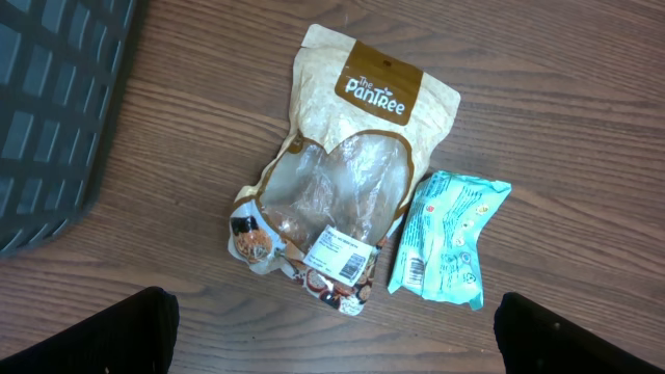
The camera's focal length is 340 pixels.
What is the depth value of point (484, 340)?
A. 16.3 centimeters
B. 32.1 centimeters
B. 32.1 centimeters
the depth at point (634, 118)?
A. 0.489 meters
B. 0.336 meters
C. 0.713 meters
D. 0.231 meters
B. 0.336 meters
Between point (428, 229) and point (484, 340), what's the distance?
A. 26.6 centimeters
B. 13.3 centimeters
B. 13.3 centimeters
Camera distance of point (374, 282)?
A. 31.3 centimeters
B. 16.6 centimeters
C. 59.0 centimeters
A. 31.3 centimeters
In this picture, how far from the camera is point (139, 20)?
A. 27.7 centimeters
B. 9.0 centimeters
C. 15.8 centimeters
A. 27.7 centimeters
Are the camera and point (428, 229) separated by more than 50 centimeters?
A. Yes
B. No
B. No
